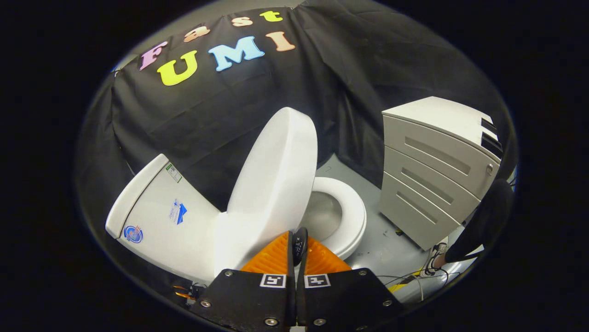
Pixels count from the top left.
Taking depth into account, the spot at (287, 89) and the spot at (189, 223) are 1.146 meters apart.
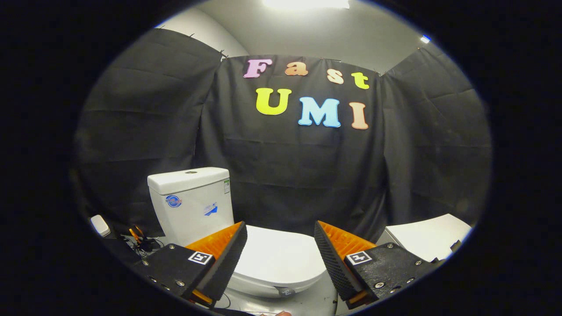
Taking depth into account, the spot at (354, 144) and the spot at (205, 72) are 1.722 meters apart.
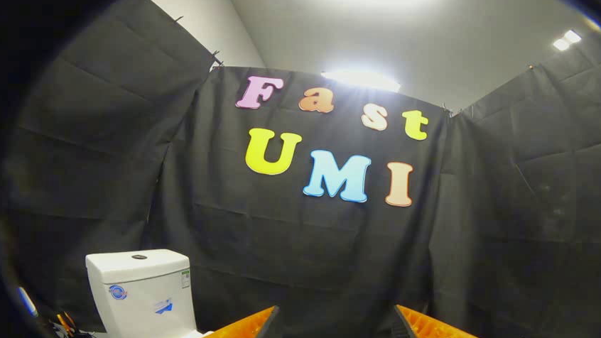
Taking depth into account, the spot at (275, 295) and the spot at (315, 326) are 0.331 meters apart.
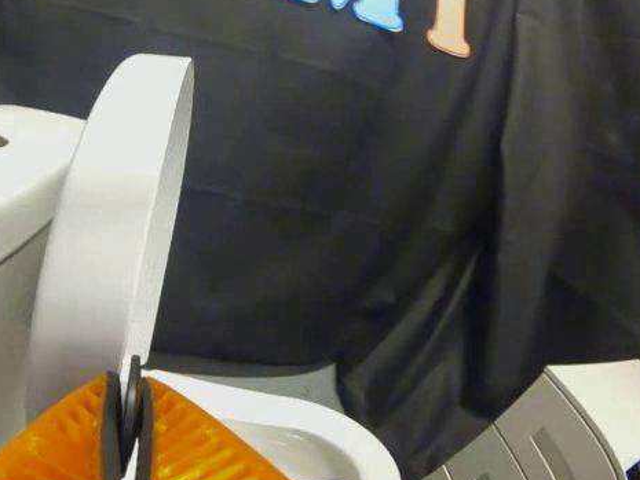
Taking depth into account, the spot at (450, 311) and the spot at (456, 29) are 0.985 meters apart.
